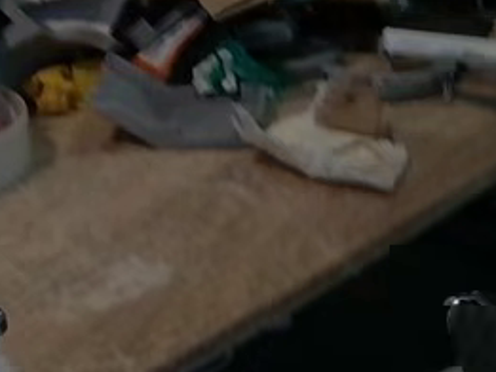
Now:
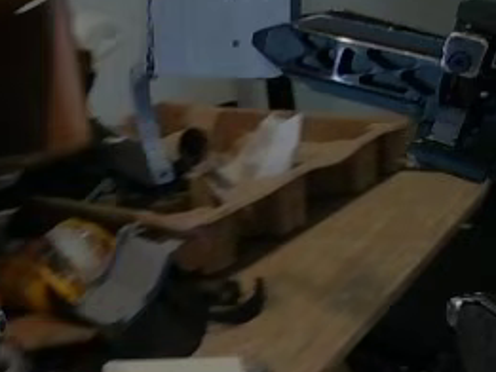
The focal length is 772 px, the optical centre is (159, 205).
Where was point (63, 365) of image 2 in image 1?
[328, 34]
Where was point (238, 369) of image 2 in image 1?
out of view
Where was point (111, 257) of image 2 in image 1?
out of view
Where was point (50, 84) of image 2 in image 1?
out of view
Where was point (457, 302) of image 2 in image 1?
on the gripper
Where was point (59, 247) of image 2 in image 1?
out of view
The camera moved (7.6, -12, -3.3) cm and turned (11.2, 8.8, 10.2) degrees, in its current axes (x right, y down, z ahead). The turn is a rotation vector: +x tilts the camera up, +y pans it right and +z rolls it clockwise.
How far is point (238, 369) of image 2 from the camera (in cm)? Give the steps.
Match in image 1: out of view, so can't triangulate
Depth ≈ 44.7 cm
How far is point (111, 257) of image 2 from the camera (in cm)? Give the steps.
Match in image 1: out of view, so can't triangulate
Depth ≈ 55.8 cm
